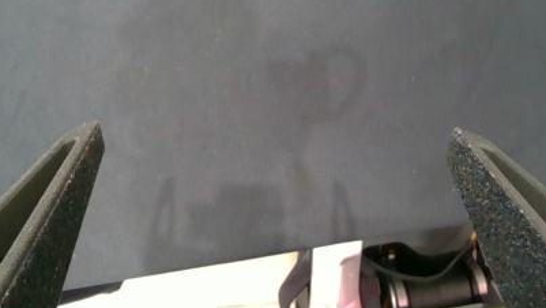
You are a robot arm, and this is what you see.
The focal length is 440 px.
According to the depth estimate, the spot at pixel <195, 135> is 0.281 metres from the camera.
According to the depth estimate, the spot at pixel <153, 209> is 0.276 metres from the camera.
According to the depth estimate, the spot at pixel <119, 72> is 0.278 metres from the camera.
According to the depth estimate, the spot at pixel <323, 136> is 0.288 metres from the camera.
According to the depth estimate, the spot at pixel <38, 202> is 0.088 metres from the camera.
